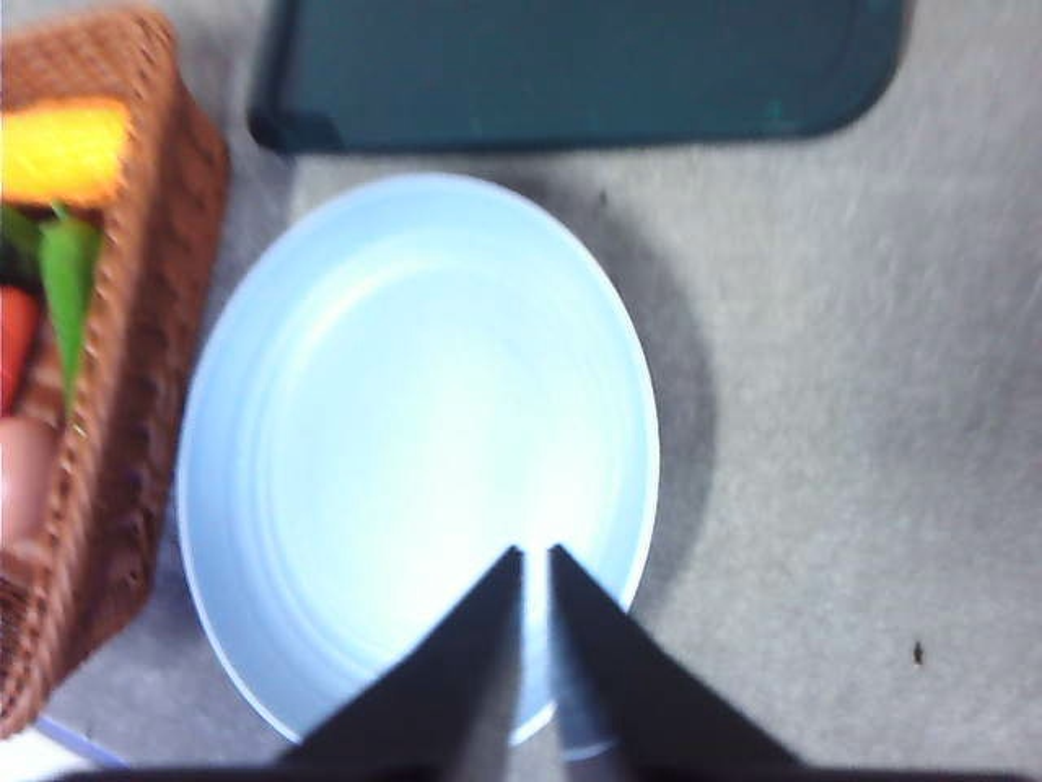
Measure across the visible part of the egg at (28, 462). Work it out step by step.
True size ≈ 5.3 cm
Endpoints: (28, 419), (28, 536)
Size in the image = 536 - 419 = 117 px
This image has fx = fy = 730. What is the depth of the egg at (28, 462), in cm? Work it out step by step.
Distance from the camera = focal length * true size / size in the image = 730 * 5.3 / 117 = 33.1 cm
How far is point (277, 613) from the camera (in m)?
0.272
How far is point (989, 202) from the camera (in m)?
0.196
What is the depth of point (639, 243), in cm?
24.2
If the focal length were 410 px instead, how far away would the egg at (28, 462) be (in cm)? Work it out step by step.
Distance from the camera = focal length * true size / size in the image = 410 * 5.3 / 117 = 18.6 cm
